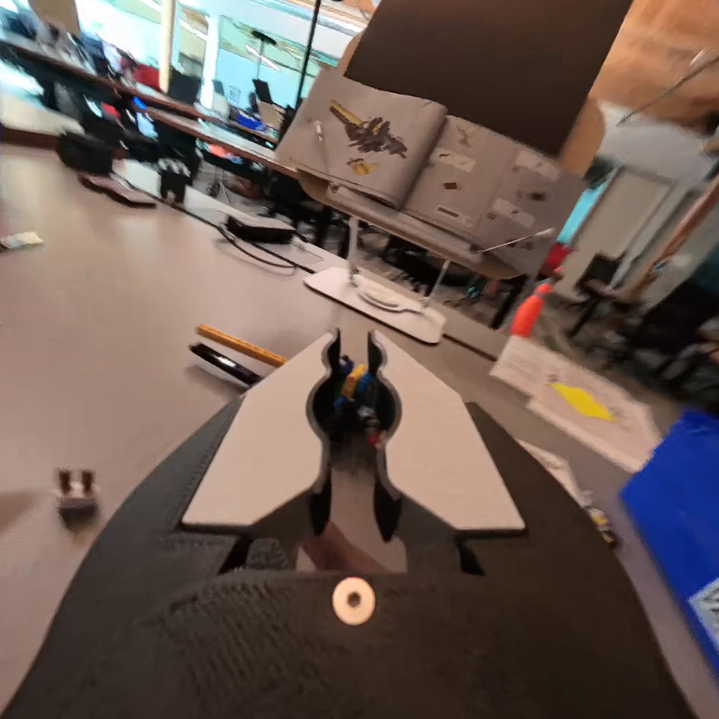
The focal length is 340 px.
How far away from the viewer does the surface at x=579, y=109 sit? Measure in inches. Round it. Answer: It's about 16 inches away.
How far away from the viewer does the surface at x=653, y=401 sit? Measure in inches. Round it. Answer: It's about 126 inches away.
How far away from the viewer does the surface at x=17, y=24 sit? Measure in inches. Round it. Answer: It's about 129 inches away.
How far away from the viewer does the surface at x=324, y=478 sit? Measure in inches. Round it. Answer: It's about 3 inches away.
